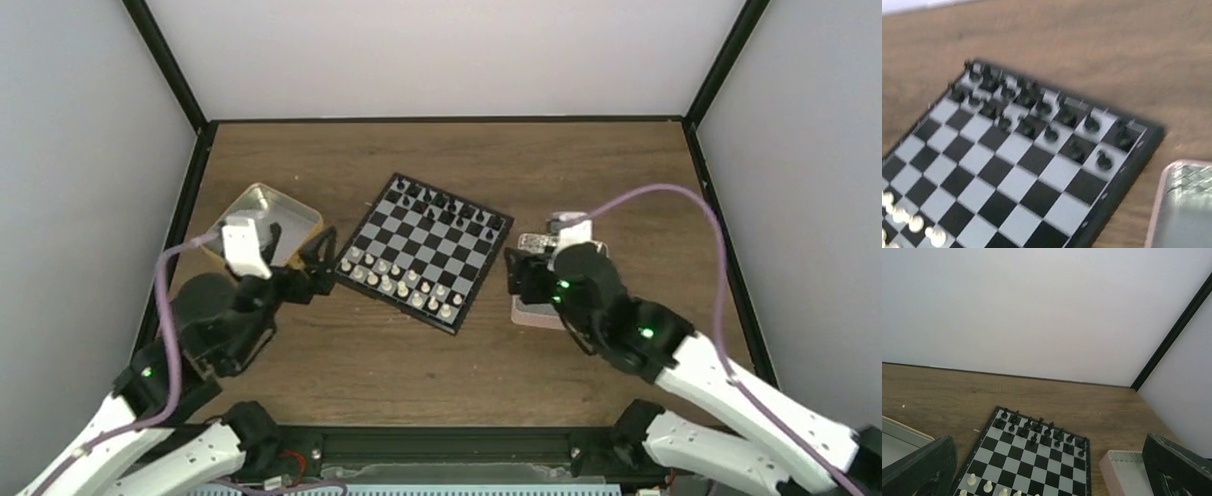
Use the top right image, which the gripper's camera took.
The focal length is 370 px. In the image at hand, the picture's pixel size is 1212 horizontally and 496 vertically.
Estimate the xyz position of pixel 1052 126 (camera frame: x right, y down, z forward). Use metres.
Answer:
(0.005, 0.003, 0.399)

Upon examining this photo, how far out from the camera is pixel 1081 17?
529mm

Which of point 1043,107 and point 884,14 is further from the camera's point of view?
point 884,14

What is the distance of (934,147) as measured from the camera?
43.1 centimetres

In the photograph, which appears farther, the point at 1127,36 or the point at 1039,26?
the point at 1039,26

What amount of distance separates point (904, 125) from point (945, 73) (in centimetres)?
10.0

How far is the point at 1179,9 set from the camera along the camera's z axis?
479 millimetres

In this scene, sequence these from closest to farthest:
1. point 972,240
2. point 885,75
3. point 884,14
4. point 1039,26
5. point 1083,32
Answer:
point 972,240, point 1083,32, point 1039,26, point 885,75, point 884,14

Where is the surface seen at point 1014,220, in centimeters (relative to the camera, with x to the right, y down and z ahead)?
(-3.1, 9.2, 34.2)

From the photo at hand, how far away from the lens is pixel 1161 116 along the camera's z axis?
1.277 feet

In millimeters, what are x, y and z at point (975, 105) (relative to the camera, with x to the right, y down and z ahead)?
(-90, -22, 453)

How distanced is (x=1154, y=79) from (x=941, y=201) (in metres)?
0.270

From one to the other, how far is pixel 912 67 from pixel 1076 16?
26.6cm

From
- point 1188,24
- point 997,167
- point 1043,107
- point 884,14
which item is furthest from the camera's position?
point 884,14

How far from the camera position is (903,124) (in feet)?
1.637

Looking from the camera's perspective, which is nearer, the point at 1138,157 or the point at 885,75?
the point at 1138,157

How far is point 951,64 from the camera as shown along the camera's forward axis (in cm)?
55.0

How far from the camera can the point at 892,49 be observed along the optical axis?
0.626 meters

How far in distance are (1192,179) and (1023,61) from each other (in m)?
0.283

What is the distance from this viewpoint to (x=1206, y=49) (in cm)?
42.8

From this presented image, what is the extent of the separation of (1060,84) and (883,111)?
0.270 meters

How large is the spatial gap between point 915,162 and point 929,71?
7.10 inches

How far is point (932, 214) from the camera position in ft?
1.220
